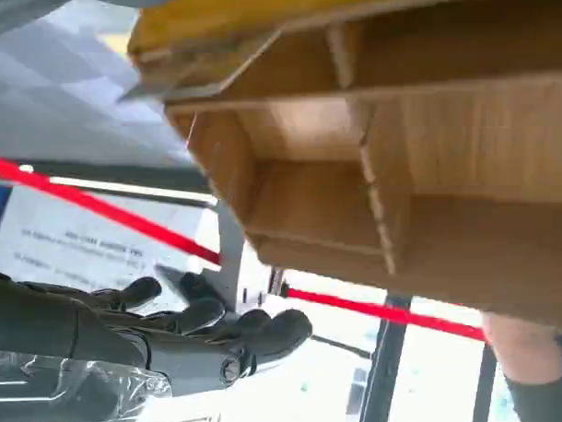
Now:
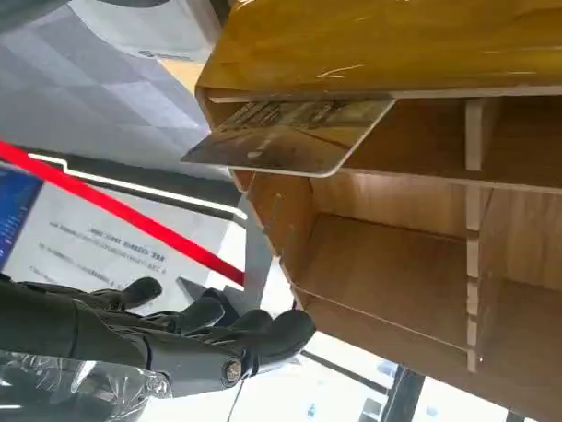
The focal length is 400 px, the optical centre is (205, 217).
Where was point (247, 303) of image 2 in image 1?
[226, 283]
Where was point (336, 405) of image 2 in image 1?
[326, 377]
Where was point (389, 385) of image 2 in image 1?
[373, 349]
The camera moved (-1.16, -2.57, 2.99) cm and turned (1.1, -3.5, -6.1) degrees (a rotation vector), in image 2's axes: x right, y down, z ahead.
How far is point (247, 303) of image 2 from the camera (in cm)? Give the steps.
Same point in image 1: (226, 283)
Lens distortion: small
Without the rotation = (226, 283) rotated by (-1.1, 3.5, 6.1) degrees = (243, 294)
Shift in y = 294 - 303 = -9 px, too small to triangulate
Depth by eye ≈ 125.3 cm
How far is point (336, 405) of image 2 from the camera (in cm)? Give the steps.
Same point in image 1: (326, 377)
Lens distortion: small
Without the rotation = (326, 377) rotated by (-1.1, 3.5, 6.1) degrees = (336, 403)
Shift in y = 403 - 405 = -2 px, too small to triangulate
Depth by eye ≈ 321.4 cm
